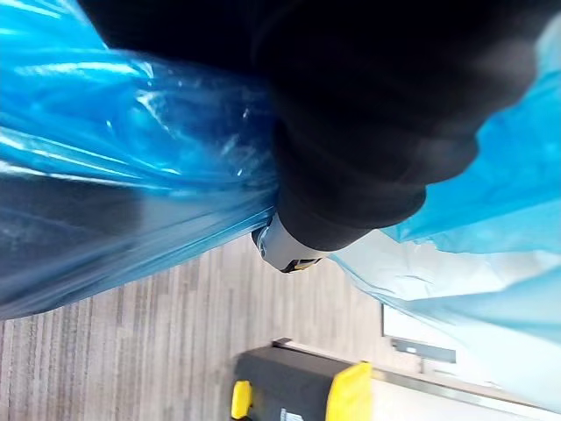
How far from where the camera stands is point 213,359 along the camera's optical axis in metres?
0.969

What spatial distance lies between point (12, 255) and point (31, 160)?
3.2 cm

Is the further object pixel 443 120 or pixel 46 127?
pixel 46 127

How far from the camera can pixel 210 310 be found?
955 millimetres

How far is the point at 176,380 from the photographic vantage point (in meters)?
0.855

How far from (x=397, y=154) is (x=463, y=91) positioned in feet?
0.055

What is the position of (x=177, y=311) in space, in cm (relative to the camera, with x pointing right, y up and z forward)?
(-35.3, -29.9, 85.6)

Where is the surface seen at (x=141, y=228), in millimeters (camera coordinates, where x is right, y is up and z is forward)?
(-54, -4, 99)

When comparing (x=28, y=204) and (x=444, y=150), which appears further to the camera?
(x=28, y=204)

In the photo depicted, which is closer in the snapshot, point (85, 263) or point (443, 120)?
point (443, 120)

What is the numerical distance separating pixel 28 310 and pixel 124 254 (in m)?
0.045

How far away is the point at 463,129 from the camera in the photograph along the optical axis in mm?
57

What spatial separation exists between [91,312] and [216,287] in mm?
377

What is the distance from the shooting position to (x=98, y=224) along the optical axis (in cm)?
9.2

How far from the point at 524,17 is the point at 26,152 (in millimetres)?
125

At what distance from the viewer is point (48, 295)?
10.0cm

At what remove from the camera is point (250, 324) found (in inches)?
45.17

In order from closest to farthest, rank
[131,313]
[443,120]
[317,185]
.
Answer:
[443,120]
[317,185]
[131,313]

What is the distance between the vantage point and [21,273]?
0.283ft

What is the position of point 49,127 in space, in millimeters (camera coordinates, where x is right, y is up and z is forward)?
(-74, 29, 83)

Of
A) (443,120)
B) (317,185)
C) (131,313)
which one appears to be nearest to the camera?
(443,120)

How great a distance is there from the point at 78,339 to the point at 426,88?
913mm

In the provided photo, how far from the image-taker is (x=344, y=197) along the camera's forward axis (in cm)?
7.8
